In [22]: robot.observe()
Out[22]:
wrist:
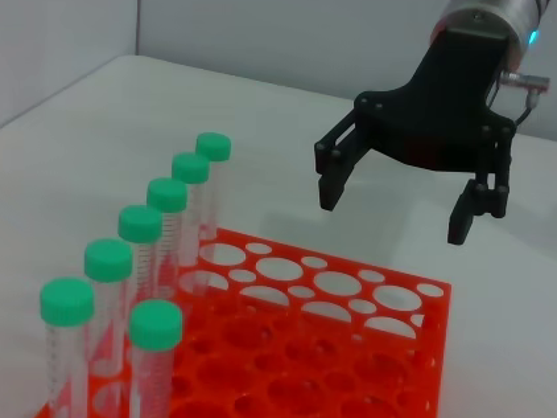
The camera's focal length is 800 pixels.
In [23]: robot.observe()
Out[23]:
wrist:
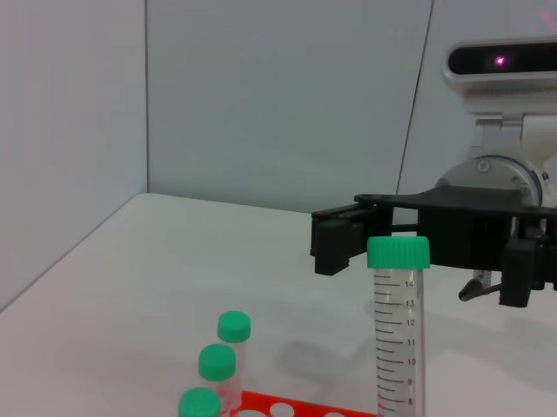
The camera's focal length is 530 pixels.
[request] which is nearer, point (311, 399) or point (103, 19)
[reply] point (311, 399)
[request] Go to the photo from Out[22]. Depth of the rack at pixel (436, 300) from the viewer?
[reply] 0.483 meters
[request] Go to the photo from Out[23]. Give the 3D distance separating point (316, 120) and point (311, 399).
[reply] 0.421 meters
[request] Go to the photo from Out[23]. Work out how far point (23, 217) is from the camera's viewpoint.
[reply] 0.517 meters
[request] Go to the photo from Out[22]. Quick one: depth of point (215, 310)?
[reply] 0.451 meters
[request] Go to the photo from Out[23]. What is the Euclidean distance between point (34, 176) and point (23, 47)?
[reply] 0.123 meters
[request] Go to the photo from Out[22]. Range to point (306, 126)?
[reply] 0.843 meters
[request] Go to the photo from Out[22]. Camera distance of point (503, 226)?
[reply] 0.700 meters
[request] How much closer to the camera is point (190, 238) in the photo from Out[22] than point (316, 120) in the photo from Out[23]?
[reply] 0.296 meters
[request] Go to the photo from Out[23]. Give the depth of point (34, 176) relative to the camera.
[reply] 0.523 meters
